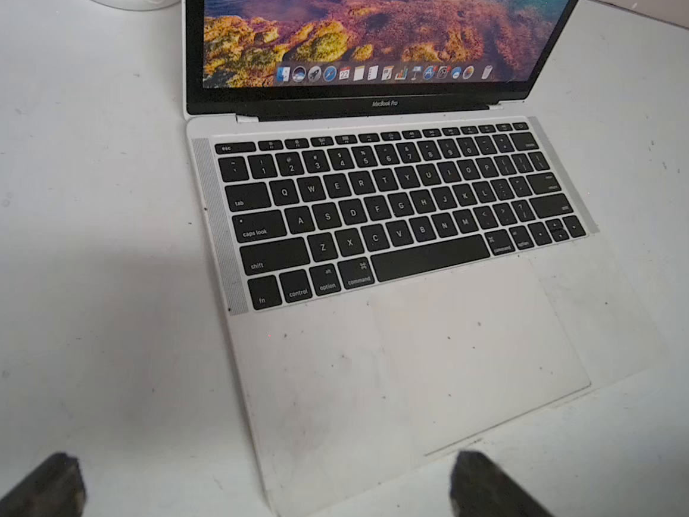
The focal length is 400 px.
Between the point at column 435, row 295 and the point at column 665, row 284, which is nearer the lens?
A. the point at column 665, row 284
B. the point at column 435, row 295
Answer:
B. the point at column 435, row 295
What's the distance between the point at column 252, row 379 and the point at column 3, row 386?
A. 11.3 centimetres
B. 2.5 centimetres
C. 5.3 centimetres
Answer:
A. 11.3 centimetres
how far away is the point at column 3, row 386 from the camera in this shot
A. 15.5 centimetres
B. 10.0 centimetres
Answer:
A. 15.5 centimetres
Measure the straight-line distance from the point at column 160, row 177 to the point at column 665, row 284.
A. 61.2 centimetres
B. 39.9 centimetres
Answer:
B. 39.9 centimetres
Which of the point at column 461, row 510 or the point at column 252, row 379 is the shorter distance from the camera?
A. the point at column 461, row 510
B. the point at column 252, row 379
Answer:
A. the point at column 461, row 510
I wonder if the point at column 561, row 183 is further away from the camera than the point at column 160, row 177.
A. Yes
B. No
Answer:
A. Yes
